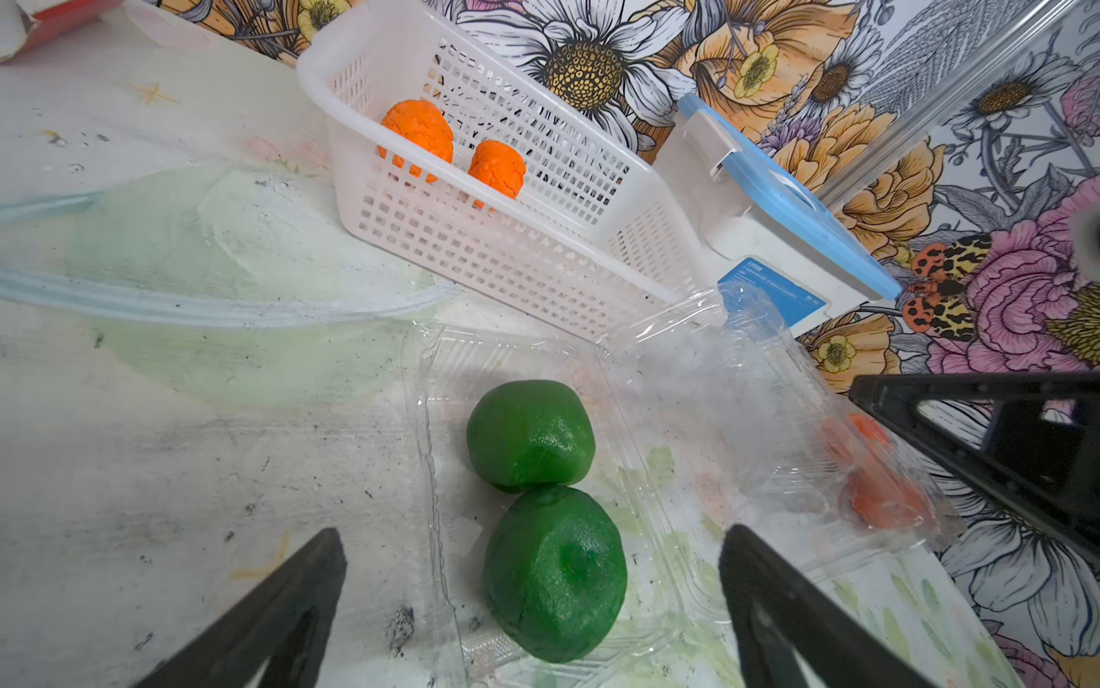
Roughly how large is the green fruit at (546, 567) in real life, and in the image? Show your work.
Actual size: about 7.1 cm
Edges: (493, 534), (618, 611)
Apparent size = sqrt((618 - 493)^2 + (611 - 534)^2) = 147 px
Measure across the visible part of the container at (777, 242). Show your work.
Actual size: about 32.8 cm
Edges: (660, 153), (845, 312)
Apparent size = sqrt((845 - 660)^2 + (312 - 153)^2) = 244 px
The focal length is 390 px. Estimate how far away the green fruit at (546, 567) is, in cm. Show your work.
Distance = focal length * actual size / apparent size = 390 * 7.1 / 147 = 18.8 cm
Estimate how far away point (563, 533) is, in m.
0.195
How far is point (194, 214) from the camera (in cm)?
23.6
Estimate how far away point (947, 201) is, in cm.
62.1
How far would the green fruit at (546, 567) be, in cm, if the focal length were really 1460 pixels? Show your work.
Distance = focal length * actual size / apparent size = 1460 * 7.1 / 147 = 70.5 cm
